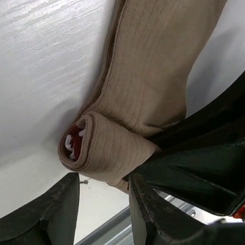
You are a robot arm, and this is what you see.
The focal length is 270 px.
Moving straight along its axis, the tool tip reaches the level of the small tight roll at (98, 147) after 0.018 m.
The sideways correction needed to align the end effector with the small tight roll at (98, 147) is 0.003 m left.
